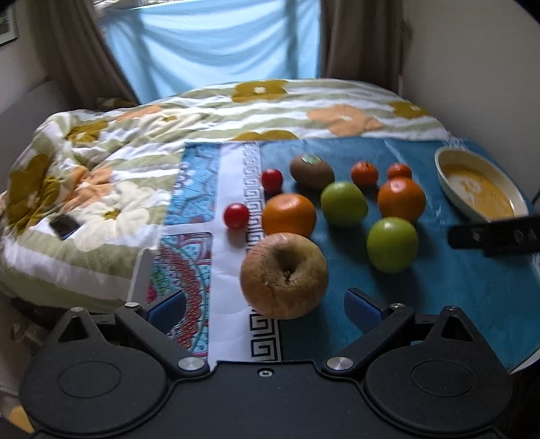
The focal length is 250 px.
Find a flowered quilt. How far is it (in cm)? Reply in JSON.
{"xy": [134, 134], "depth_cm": 88.4}
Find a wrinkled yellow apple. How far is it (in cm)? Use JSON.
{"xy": [284, 275], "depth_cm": 18.5}
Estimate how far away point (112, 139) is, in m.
0.859
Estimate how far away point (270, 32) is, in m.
1.181
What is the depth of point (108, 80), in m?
1.147
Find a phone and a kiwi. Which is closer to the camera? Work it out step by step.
Phone: pixel (64, 226), depth ≈ 59.0 cm
Kiwi: pixel (312, 168), depth ≈ 30.9 cm
Comparison: 30.9 < 59.0
Closer: kiwi
